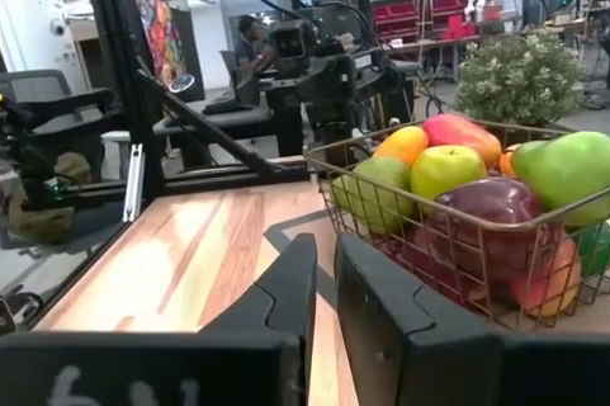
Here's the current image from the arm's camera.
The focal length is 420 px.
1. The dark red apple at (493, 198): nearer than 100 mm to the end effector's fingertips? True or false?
False.
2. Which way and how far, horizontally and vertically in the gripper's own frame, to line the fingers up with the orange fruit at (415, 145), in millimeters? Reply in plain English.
To line the gripper up with the orange fruit at (415, 145) in its own frame, it should move 119 mm right and 54 mm down.
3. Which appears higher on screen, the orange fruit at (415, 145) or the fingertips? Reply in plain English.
In the picture, the orange fruit at (415, 145) appears higher than the fingertips.
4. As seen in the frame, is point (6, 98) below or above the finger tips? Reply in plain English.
Point (6, 98) appears above the finger tips in the frame.
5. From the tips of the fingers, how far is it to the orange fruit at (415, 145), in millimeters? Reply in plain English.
The orange fruit at (415, 145) lies roughly 323 mm from the fingertips.
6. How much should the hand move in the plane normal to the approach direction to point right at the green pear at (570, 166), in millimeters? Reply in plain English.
The alignment correction needed for the green pear at (570, 166) in the gripper frame is 201 mm right and 41 mm down.
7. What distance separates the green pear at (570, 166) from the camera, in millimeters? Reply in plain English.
The photo places the green pear at (570, 166) at a depth of 302 mm.
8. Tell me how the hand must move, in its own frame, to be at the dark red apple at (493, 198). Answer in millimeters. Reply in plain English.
In the end effector's own frame, reaching the dark red apple at (493, 198) takes a move of 140 mm right, 60 mm down and 176 mm forward.
